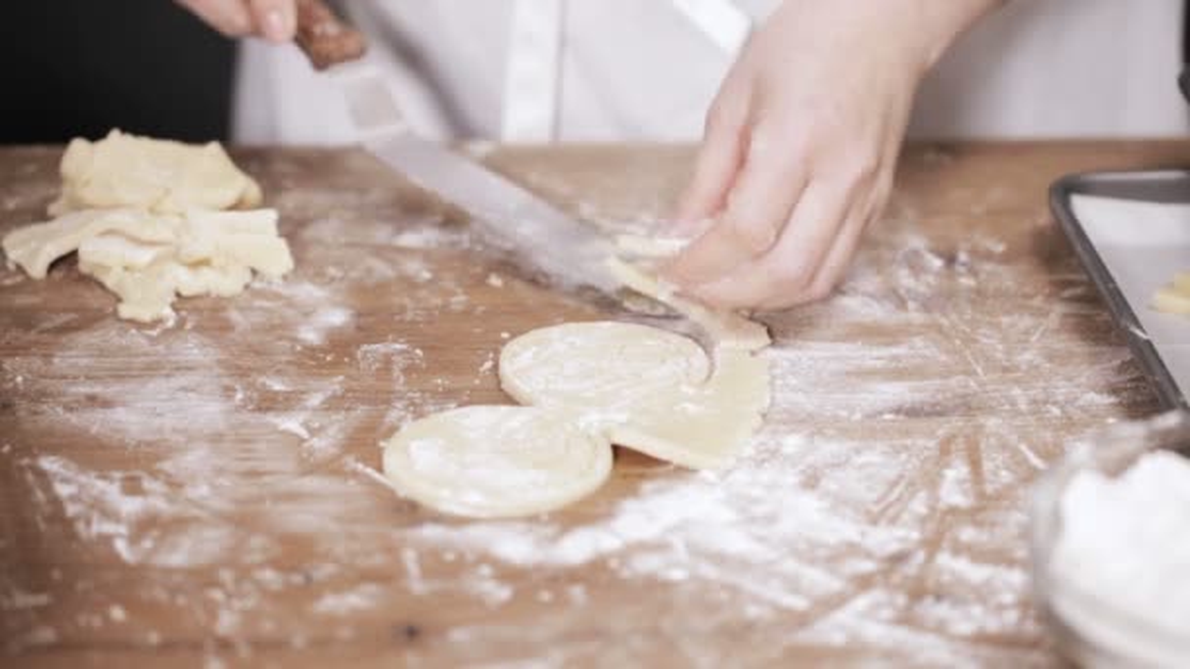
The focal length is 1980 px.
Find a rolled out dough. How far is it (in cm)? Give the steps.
Pixel: (603, 401)
Edge pixels: (388, 476), (768, 343)
Size in pixels = √((768 - 388)² + (476 - 343)²) = 403 px
Physical size ≈ 17.0 cm
Depth = focal length · physical size / size in pixels = 1980 · 17.0 / 403 = 83.5 cm
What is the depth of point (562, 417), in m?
0.822
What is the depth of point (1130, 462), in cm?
69.1
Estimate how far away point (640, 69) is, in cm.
109.2
